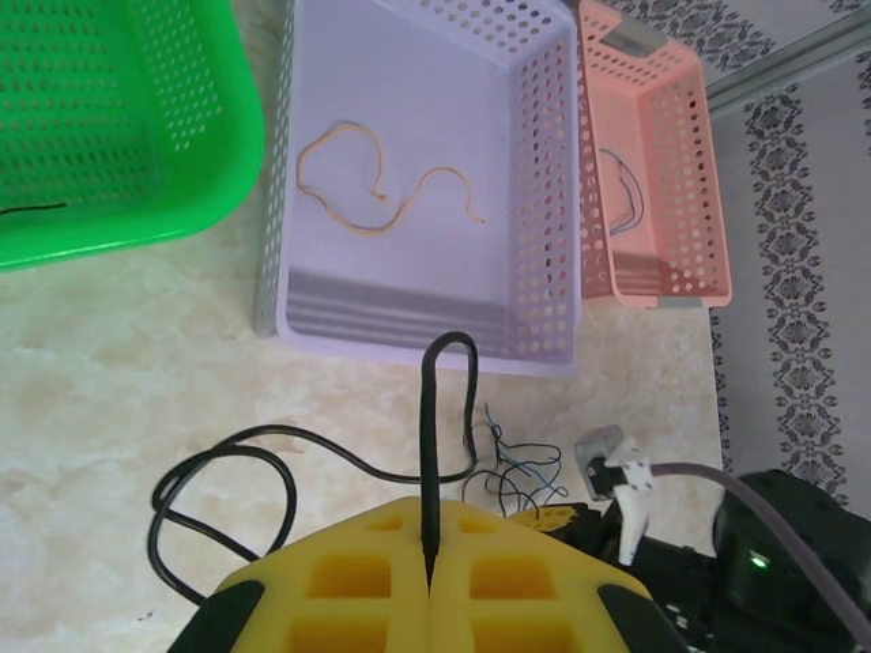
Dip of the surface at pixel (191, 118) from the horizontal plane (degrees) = 76
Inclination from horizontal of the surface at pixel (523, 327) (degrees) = 87
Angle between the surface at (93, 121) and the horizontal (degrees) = 4
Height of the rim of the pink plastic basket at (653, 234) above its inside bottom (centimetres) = 8
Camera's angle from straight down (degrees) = 35
